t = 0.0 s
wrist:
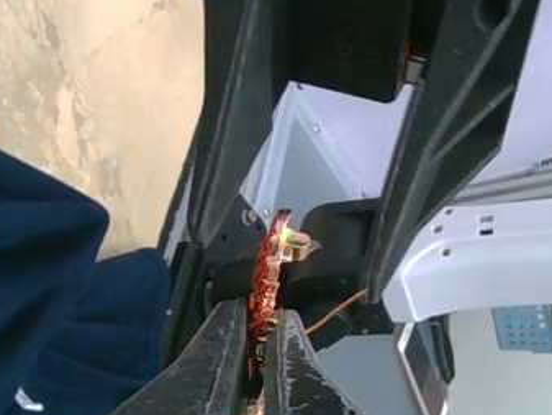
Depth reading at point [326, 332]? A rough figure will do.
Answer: approx. 45 cm
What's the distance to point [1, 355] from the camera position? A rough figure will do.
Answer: approx. 30 cm
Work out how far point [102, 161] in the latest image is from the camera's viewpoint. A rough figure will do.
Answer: approx. 46 cm
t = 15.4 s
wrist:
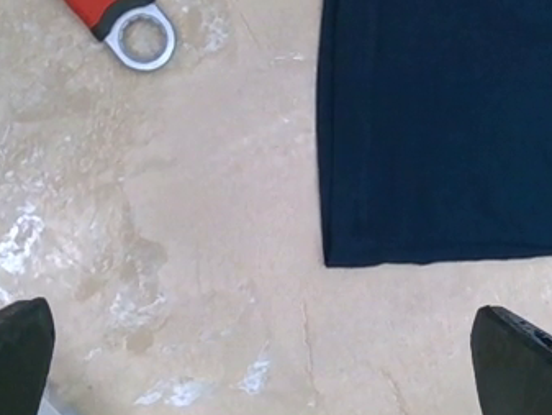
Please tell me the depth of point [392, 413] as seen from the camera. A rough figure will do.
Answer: approx. 38 cm
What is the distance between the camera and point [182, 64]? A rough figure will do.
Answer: approx. 35 cm
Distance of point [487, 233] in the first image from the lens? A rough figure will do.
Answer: approx. 43 cm
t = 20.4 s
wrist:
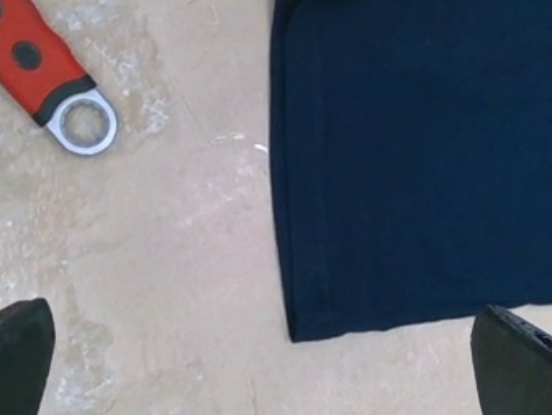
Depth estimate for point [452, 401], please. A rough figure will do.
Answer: approx. 40 cm
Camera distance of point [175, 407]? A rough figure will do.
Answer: approx. 36 cm
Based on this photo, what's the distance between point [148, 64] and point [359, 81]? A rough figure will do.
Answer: approx. 11 cm
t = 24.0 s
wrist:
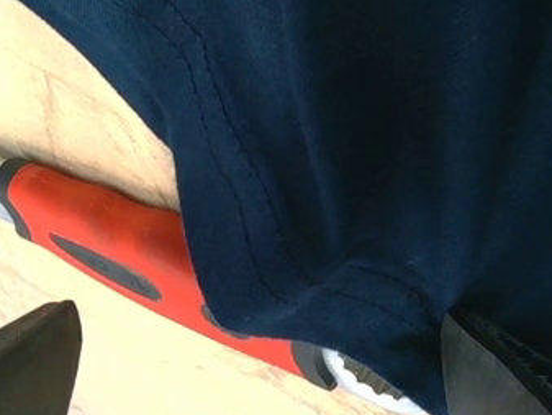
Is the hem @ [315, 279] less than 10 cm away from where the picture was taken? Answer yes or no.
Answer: no
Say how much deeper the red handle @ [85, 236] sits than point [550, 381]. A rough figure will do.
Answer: approx. 9 cm
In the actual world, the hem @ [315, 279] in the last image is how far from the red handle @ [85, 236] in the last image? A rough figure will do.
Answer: approx. 7 cm
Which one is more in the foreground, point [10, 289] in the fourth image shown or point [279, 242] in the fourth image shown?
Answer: point [279, 242] in the fourth image shown
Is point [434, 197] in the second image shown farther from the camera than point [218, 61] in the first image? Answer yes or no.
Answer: yes
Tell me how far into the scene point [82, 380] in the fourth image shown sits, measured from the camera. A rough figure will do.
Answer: approx. 37 cm
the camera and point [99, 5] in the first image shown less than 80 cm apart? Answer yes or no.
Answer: yes
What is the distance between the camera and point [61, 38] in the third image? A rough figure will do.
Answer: approx. 35 cm
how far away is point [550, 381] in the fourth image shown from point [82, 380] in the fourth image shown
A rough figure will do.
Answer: approx. 31 cm
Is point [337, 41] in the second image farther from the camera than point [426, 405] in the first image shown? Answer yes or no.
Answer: no
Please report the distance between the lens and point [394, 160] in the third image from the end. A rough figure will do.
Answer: approx. 37 cm
